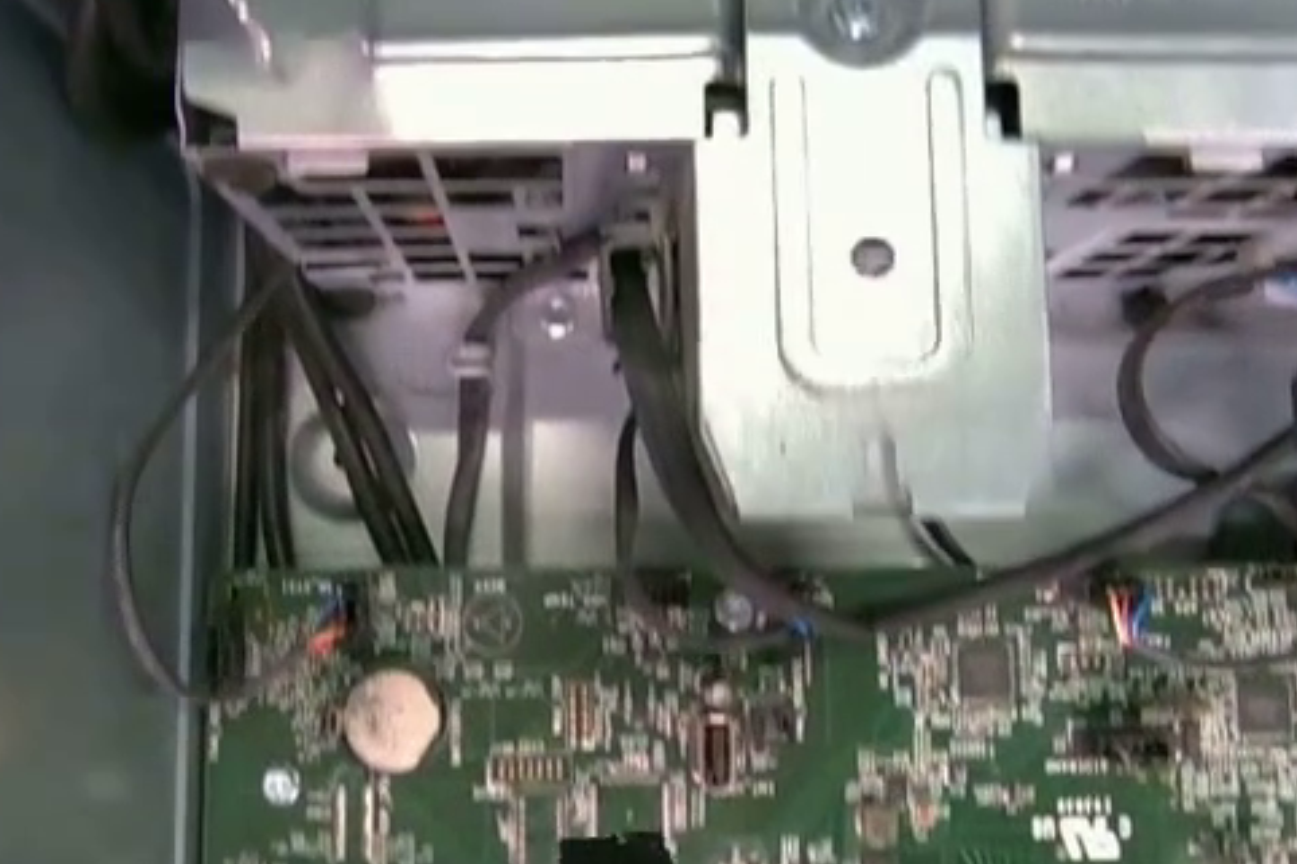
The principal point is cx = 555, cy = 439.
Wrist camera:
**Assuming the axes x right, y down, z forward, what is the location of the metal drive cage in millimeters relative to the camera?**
(42, -35, 148)

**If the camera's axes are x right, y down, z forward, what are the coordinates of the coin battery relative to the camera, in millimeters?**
(-34, 56, 216)

